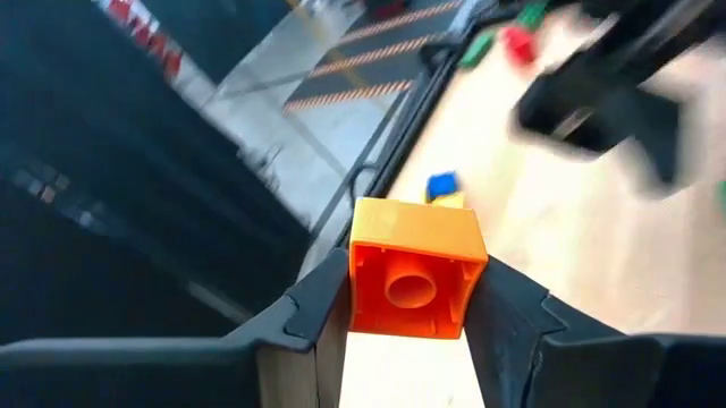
Does the camera see point (682, 132) at a greater distance than point (159, 273)?
A. Yes B. No
B. No
Does the camera see point (194, 258) at a greater distance than point (649, 54)?
A. Yes B. No
A. Yes
Does the camera see point (58, 388) at a greater distance than point (144, 79)?
A. No B. Yes
A. No
Point (231, 18) — depth?
A. 247 cm B. 493 cm C. 985 cm
B. 493 cm
